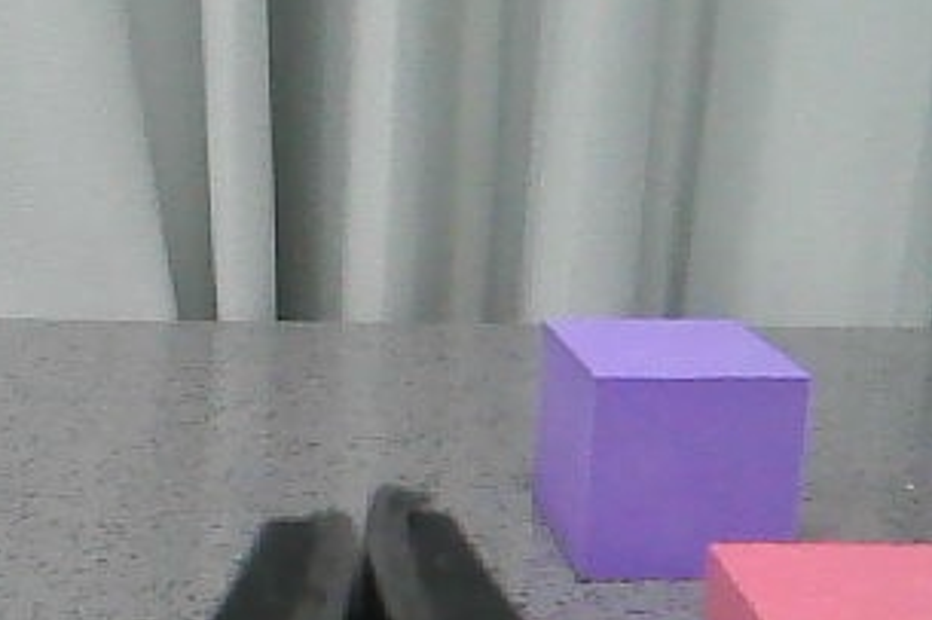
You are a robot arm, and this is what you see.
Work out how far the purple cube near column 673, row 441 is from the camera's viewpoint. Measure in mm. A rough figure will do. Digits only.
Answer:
411
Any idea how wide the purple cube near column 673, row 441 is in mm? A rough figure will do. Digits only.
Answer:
82
